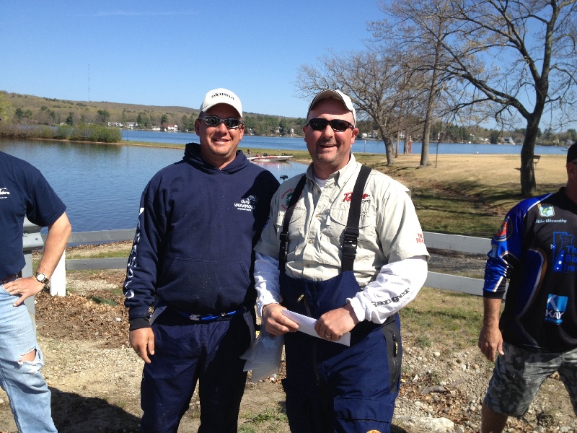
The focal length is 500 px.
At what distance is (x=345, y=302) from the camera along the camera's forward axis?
2.40 m

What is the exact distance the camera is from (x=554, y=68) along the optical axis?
17.9 metres

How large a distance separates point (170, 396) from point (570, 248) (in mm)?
2460

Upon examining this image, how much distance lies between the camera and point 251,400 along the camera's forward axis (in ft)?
13.7

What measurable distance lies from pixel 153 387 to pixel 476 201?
20001 millimetres

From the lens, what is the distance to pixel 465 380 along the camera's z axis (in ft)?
14.7

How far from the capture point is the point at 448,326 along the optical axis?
5496 millimetres

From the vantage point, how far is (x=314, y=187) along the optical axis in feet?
8.89

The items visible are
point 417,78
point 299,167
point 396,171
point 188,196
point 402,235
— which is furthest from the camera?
point 299,167

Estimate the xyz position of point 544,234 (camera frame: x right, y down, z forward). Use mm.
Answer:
(1515, 109, 2969)

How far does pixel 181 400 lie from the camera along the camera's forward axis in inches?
114

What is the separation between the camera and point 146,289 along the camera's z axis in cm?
282

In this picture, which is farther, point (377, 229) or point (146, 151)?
point (146, 151)

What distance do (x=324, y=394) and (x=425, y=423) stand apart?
179 centimetres

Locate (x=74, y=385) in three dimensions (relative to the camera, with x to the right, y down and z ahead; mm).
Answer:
(-1839, 1454, 4320)

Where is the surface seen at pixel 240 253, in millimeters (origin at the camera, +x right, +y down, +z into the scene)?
(-274, 212, 2871)

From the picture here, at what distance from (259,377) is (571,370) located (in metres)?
1.89

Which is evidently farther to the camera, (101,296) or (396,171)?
(396,171)

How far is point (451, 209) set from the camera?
18.6 metres

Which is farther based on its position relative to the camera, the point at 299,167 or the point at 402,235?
the point at 299,167

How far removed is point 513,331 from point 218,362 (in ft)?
5.90

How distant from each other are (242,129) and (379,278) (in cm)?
132

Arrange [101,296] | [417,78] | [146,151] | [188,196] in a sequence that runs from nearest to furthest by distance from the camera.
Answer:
[188,196] < [101,296] < [417,78] < [146,151]
